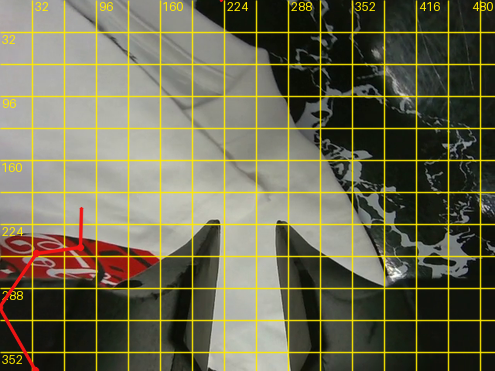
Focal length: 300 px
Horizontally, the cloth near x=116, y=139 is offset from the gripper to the left.
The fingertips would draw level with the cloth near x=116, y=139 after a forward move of 59 mm.
